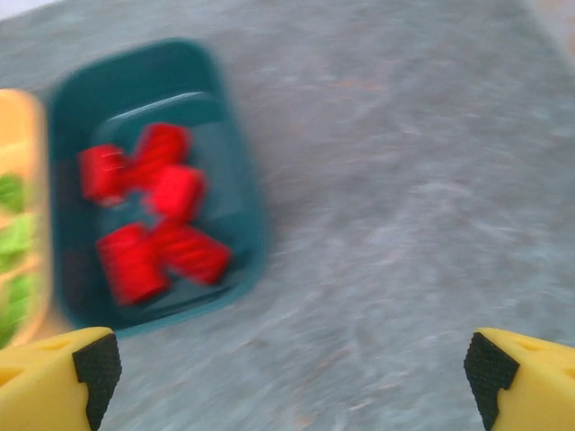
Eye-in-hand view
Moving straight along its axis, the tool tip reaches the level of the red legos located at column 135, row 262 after 7 inches.
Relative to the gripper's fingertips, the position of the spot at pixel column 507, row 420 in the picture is lower.
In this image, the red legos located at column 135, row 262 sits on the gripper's left.
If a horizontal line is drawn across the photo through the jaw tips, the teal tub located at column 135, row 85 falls above it.
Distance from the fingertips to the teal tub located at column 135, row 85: 13 inches.
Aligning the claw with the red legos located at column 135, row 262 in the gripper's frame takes 5 inches left and 4 inches down.
